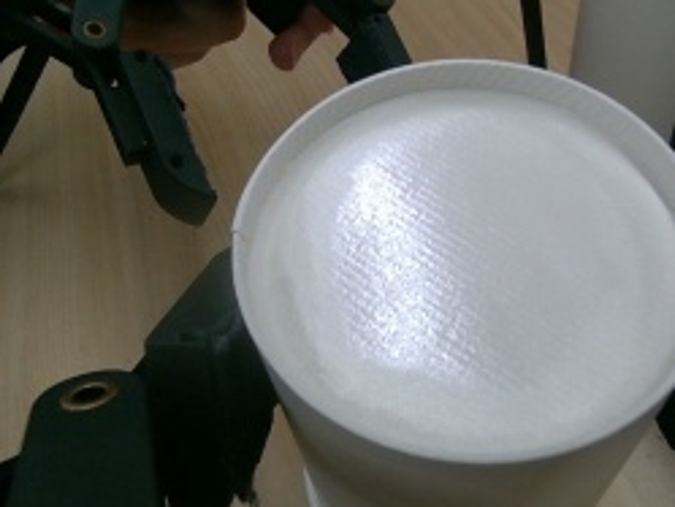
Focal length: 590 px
1. Which lies at a shorter distance from the camera: pixel (1,82) or pixel (670,188)?
Pixel (670,188)
2. Depth-wise, which is further back, pixel (199,248) or pixel (250,98)?
Pixel (250,98)
3. What distance separates pixel (576,443) from the camera in mm?
56 mm
4. Estimate depth: pixel (361,174). Answer in mm.
81 mm
5. Estimate how far from the lens pixel (619,342) is. Answer in mm.
64 mm
